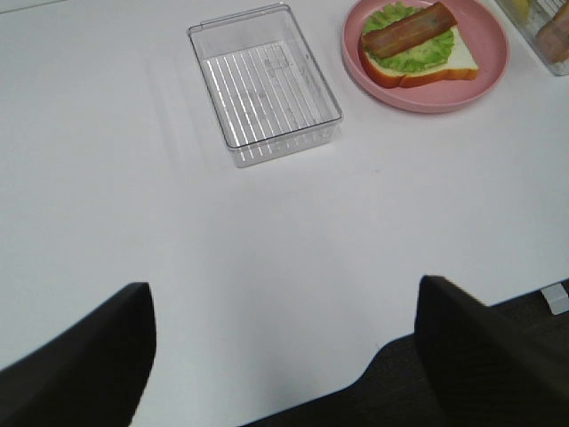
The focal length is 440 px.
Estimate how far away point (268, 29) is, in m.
0.57
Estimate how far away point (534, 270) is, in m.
0.45
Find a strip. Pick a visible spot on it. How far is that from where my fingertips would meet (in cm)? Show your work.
Where the fingertips would meet: at (282, 309), depth ≈ 12.1 cm
Strip: at (431, 21), depth ≈ 56.0 cm
Ahead = object depth - fingertip depth = 56.0 - 12.1 = 43.9 cm
Right of the fingertips ≈ 18.8 cm
Down from the fingertips ≈ -24.9 cm
Distance = √(ahead² + right² + down²) = √(43.9² + 18.8² + (-24.9)²) = 53.9 cm
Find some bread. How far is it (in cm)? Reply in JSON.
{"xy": [460, 67], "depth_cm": 54.0}
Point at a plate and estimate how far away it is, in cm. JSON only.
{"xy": [483, 33], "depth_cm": 57.7}
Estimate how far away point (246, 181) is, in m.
0.49
